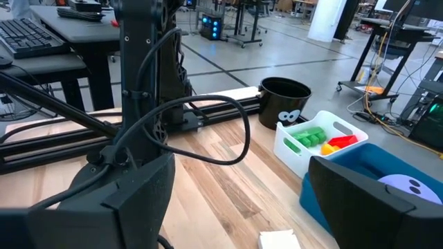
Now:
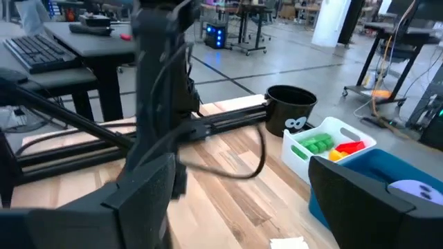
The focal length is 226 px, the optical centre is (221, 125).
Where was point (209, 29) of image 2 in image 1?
[205, 19]
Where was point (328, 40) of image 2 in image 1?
[324, 35]
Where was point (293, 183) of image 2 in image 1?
[284, 176]
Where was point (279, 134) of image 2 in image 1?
[273, 127]
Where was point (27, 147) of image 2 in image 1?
[10, 136]
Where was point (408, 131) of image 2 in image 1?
[398, 127]
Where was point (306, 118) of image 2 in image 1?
[299, 111]
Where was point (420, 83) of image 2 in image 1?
[412, 80]
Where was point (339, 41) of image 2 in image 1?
[335, 36]
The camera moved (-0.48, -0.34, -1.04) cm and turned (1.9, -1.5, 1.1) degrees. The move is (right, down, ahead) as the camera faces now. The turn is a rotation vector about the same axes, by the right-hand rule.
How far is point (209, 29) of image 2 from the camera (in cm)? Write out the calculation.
Same point in image 1: (205, 19)
Lens distortion: small
With the camera's turn undone = (205, 19) rotated by (-1.9, 1.5, -1.1) degrees = (209, 28)
Shift in y = 28 - 29 = -1 px, too small to triangulate
Depth by eye: about 512.2 cm
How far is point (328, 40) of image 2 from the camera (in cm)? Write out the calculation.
Same point in image 1: (324, 35)
Lens distortion: small
With the camera's turn undone = (324, 35) rotated by (-1.9, 1.5, -1.1) degrees = (328, 41)
Shift in y = 41 - 40 = 1 px, too small to triangulate
Depth by eye: about 566.8 cm
